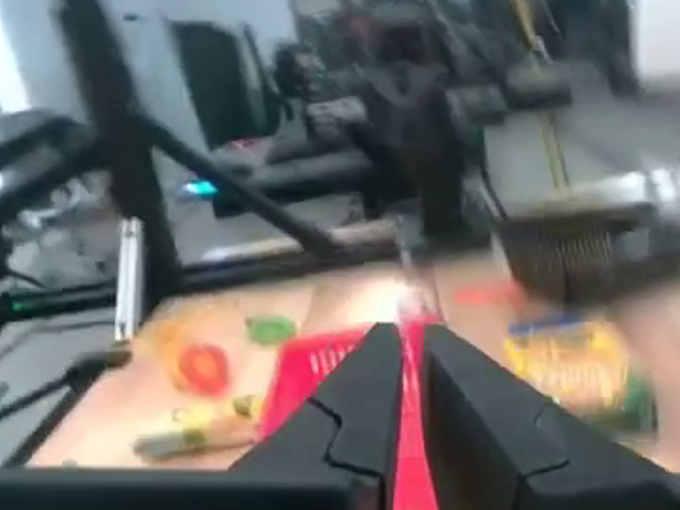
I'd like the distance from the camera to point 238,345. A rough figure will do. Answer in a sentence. The distance between the lens and point 238,345 is 0.61 m.
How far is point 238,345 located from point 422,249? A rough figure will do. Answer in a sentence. distance from point 238,345 to point 422,249 is roughly 0.26 m
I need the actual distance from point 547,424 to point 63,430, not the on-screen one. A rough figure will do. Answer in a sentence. The straight-line distance between point 547,424 and point 63,430 is 0.53 m.
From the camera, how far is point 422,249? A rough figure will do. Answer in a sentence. The estimated depth of point 422,249 from the camera is 0.74 m.
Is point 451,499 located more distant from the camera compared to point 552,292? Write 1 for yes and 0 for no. 0
